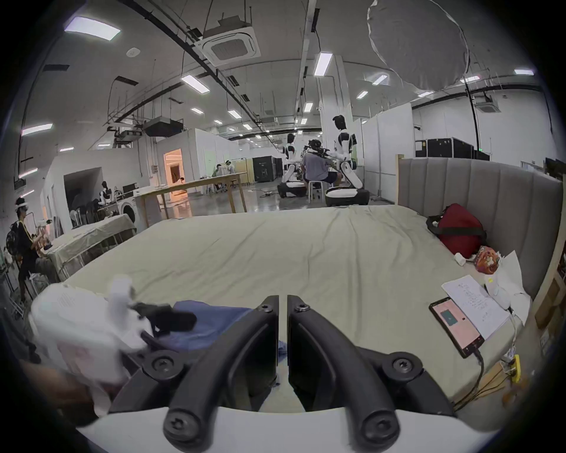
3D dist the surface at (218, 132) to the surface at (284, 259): 8951 mm
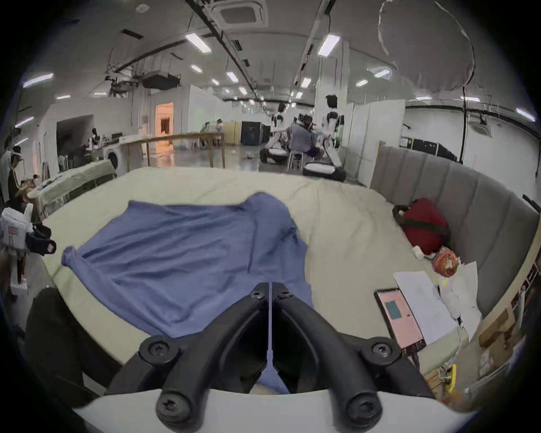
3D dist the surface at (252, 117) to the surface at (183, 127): 3312 mm
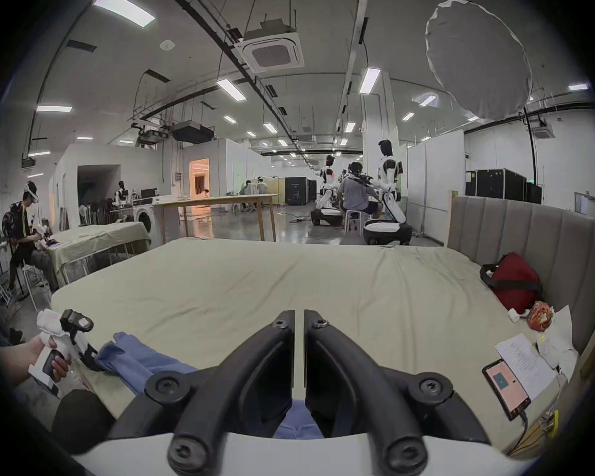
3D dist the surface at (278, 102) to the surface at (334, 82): 2862 mm
